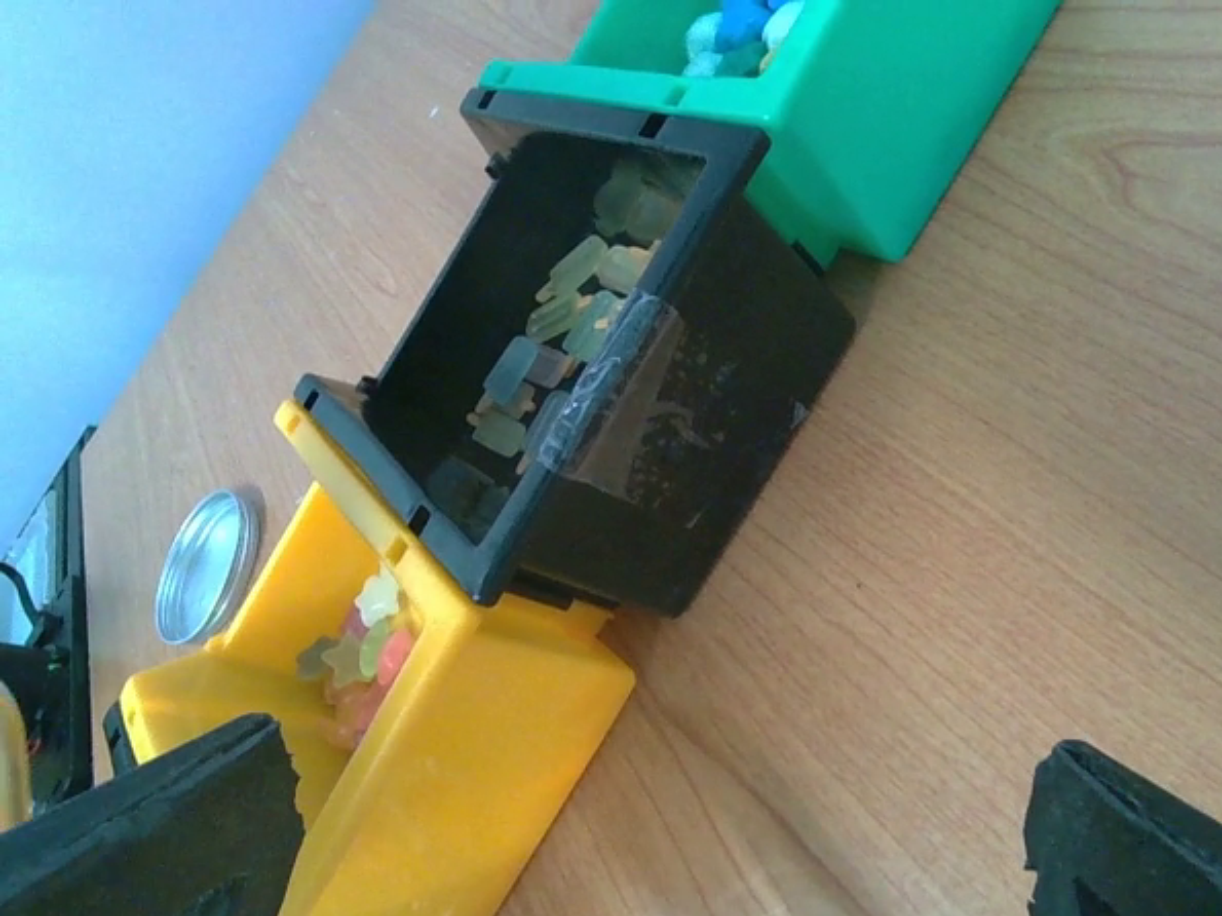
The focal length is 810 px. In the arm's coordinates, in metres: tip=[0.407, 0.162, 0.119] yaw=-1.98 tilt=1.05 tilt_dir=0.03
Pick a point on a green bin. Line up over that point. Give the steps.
Green bin: pixel (877, 93)
Going straight down, the gripper lands at: (969, 825)
Gap right in the image: about 0.020 m, after correcting for the viewing angle (in raw pixels, the point is left of the landing spot)
Gap up in the image: about 0.159 m
Image right, in the arm's axes = (cos(yaw), sin(yaw)) = (cos(-1.98), sin(-1.98)) = (-0.398, -0.917)
Image up, in the arm's axes = (-sin(yaw), cos(yaw)) = (0.917, -0.398)
Move = gap right * image right + gap up * image up = 0.020 * (-0.398, -0.917) + 0.159 * (0.917, -0.398) = (0.138, -0.082) m
Target = tip + move = (0.407, 0.162) + (0.138, -0.082) = (0.545, 0.080) m
Length of the move = sqrt(0.138^2 + (-0.082)^2) = 0.161 m
Lined up before moving (within 0.02 m)? 0.161 >= 0.02, so no
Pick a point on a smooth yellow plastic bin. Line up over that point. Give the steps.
Smooth yellow plastic bin: pixel (426, 820)
Going straight down, the gripper lands at: (969, 825)
Gap right in the image: about -0.117 m
Gap up in the image: about 0.001 m
Image right, in the arm's axes = (cos(yaw), sin(yaw)) = (cos(-1.98), sin(-1.98)) = (-0.398, -0.917)
Image up, in the arm's axes = (-sin(yaw), cos(yaw)) = (0.917, -0.398)
Move = gap right * image right + gap up * image up = -0.117 * (-0.398, -0.917) + 0.001 * (0.917, -0.398) = (0.047, 0.107) m
Target = tip + move = (0.407, 0.162) + (0.047, 0.107) = (0.454, 0.269) m
Length of the move = sqrt(0.047^2 + 0.107^2) = 0.117 m
Lined up before moving (within 0.02 m)? 0.117 >= 0.02, so no
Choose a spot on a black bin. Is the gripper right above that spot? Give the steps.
Black bin: pixel (660, 442)
Going straight down, the gripper lands at: (969, 825)
Gap right in the image: about -0.045 m
Gap up in the image: about 0.085 m
Image right, in the arm's axes = (cos(yaw), sin(yaw)) = (cos(-1.98), sin(-1.98)) = (-0.398, -0.917)
Image up, in the arm's axes = (-sin(yaw), cos(yaw)) = (0.917, -0.398)
Move = gap right * image right + gap up * image up = -0.045 * (-0.398, -0.917) + 0.085 * (0.917, -0.398) = (0.096, 0.007) m
Target = tip + move = (0.407, 0.162) + (0.096, 0.007) = (0.503, 0.169) m
Length of the move = sqrt(0.096^2 + 0.007^2) = 0.096 m
Lined up (within 0.02 m)? 0.096 >= 0.02, so no
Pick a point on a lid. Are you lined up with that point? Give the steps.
Lid: pixel (212, 555)
Going straight down, the gripper lands at: (969, 825)
Gap right in the image: about -0.395 m
Gap up in the image: about 0.149 m
Image right, in the arm's axes = (cos(yaw), sin(yaw)) = (cos(-1.98), sin(-1.98)) = (-0.398, -0.917)
Image up, in the arm's axes = (-sin(yaw), cos(yaw)) = (0.917, -0.398)
Move = gap right * image right + gap up * image up = -0.395 * (-0.398, -0.917) + 0.149 * (0.917, -0.398) = (0.294, 0.303) m
Target = tip + move = (0.407, 0.162) + (0.294, 0.303) = (0.701, 0.465) m
Length of the move = sqrt(0.294^2 + 0.303^2) = 0.422 m
Lined up (within 0.02 m)? 0.422 >= 0.02, so no
